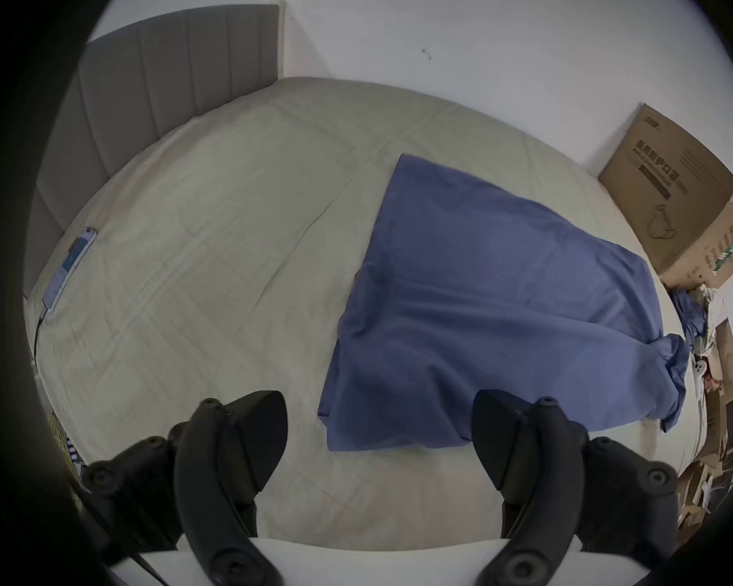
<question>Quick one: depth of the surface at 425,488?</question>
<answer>4.8 inches</answer>
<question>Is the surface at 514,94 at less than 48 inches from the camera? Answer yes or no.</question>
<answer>Yes</answer>
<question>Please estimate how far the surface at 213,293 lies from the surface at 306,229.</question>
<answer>4.3 inches</answer>
